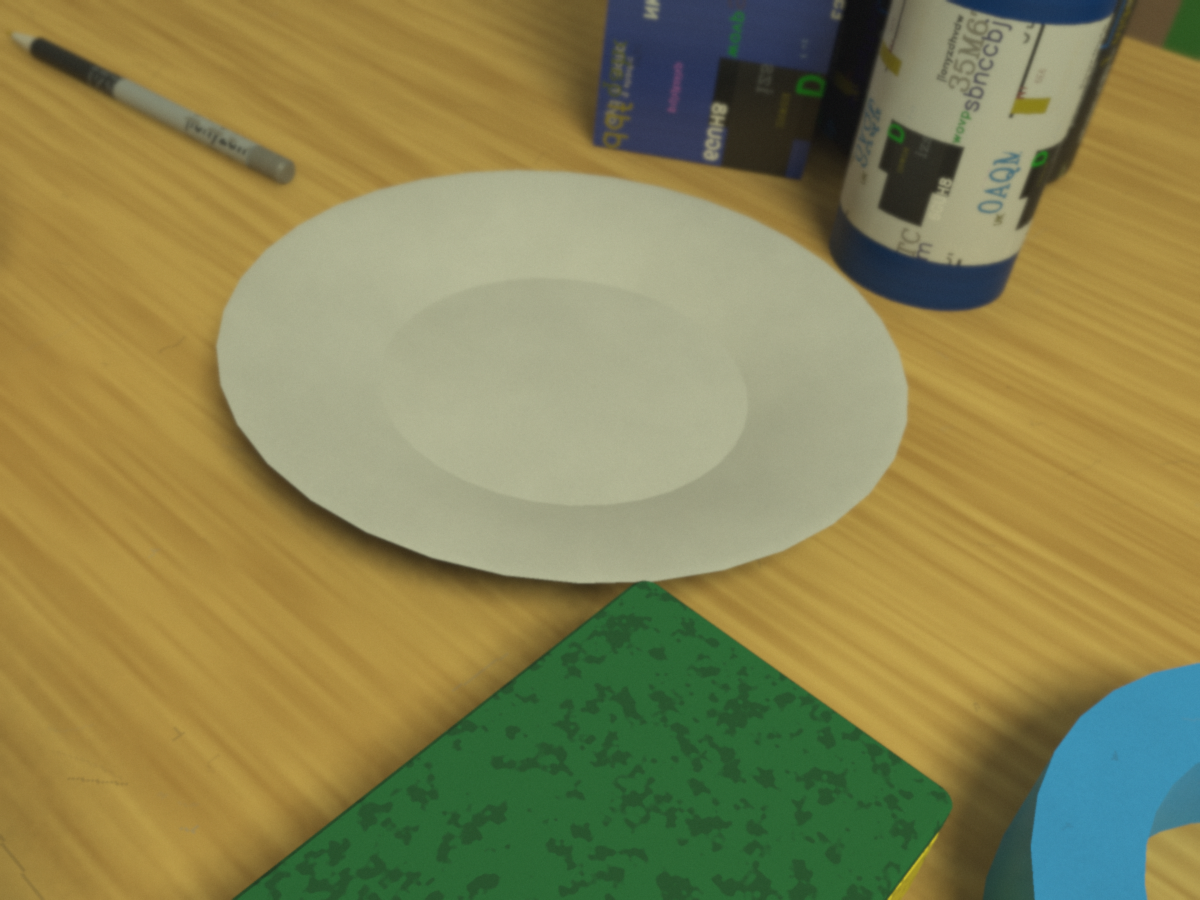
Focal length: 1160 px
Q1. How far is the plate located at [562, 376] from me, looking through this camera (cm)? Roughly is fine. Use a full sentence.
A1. The range from the camera to the plate located at [562, 376] is 27 centimeters.

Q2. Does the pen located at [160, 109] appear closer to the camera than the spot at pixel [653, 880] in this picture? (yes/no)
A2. no

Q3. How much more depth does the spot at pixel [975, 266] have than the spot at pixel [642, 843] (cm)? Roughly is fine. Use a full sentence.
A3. Compared with the spot at pixel [642, 843], the spot at pixel [975, 266] is farther from the lens by 15 centimeters.

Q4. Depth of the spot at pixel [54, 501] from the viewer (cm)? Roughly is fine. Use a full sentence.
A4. Measured from the camera, the spot at pixel [54, 501] is 23 centimeters away.

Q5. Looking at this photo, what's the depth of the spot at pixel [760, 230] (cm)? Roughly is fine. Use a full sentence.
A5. Looking through the camera, the spot at pixel [760, 230] is about 31 centimeters away.

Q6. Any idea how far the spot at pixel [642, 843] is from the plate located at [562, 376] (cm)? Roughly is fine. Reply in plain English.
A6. Straight-line distance, the spot at pixel [642, 843] to the plate located at [562, 376]: 13 centimeters.

